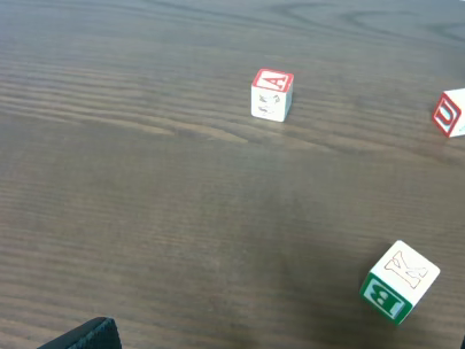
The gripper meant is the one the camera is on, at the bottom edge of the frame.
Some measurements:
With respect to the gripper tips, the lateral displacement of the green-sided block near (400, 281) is 6.2cm to the right.
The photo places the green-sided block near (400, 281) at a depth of 20.3cm.
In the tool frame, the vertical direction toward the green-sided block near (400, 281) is down.
